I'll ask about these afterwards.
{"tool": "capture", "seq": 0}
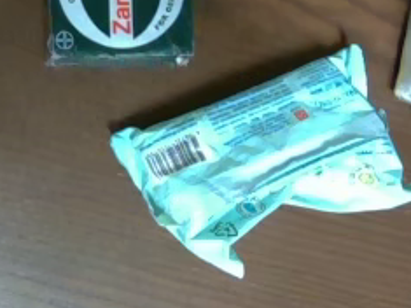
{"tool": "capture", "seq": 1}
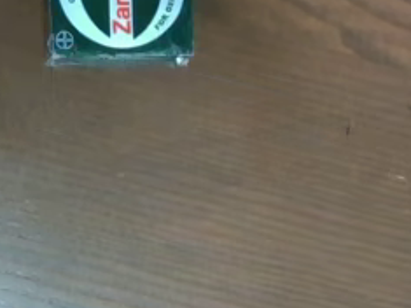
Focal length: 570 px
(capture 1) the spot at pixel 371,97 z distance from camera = 31.0 cm
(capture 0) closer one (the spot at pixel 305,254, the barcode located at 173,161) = the barcode located at 173,161
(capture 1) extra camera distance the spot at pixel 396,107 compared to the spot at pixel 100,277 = 5.4 cm
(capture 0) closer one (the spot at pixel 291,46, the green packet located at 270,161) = the green packet located at 270,161
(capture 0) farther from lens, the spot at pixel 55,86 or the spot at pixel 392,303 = the spot at pixel 392,303
